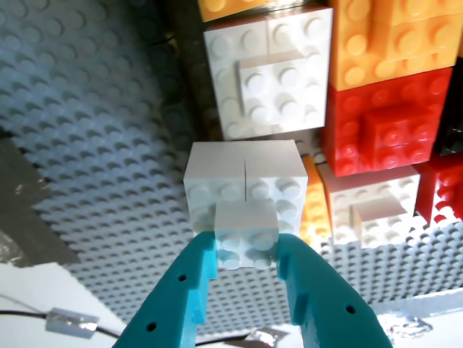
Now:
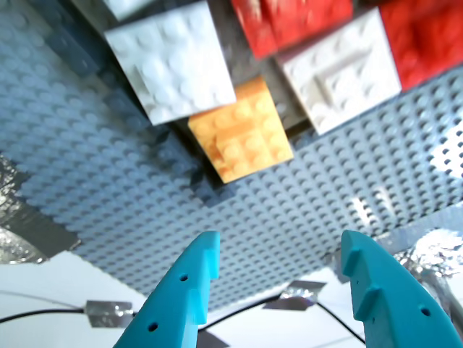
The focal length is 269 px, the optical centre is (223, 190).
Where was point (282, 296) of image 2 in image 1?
[247, 338]
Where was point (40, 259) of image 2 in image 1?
[24, 265]
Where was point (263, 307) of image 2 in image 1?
[226, 343]
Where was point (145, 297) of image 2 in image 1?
[117, 316]
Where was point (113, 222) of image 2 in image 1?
[118, 251]
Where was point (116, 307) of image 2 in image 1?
[81, 318]
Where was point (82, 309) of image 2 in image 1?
[46, 314]
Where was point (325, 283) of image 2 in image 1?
[288, 333]
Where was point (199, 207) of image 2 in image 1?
hidden
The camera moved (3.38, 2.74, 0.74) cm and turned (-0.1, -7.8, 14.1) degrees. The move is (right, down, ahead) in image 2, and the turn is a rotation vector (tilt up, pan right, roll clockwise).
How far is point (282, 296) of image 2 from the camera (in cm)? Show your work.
In image 1: (247, 338)
Lens distortion: small
Corrected for the turn = (247, 338) rotated by (0.1, 7.8, -14.1) degrees = (321, 327)
Parallax in x = 321 − 282 = 39 px
Pixels from centre = 321 − 223 = 98 px
Depth = (focal length × move right − pixels from centre × move ahead) / parallax = (269 × 3.38 − 98 × 0.74) / 39 = (909.22 − 72.52) / 39 = 836.7 / 39 = 21.5 cm
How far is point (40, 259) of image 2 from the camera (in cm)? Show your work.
In image 1: (24, 265)
Lens distortion: small
Corrected for the turn = (24, 265) rotated by (0.1, 7.8, -14.1) degrees = (97, 297)
Parallax in x = 97 − 40 = 57 px
Pixels from centre = 97 − 223 = -126 px
Depth = (focal length × move right − pixels from centre × move ahead) / parallax = (269 × 3.38 − (-126) × 0.74) / 57 = (909.22 − (-93.24)) / 57 = 1002.46 / 57 = 17.6 cm
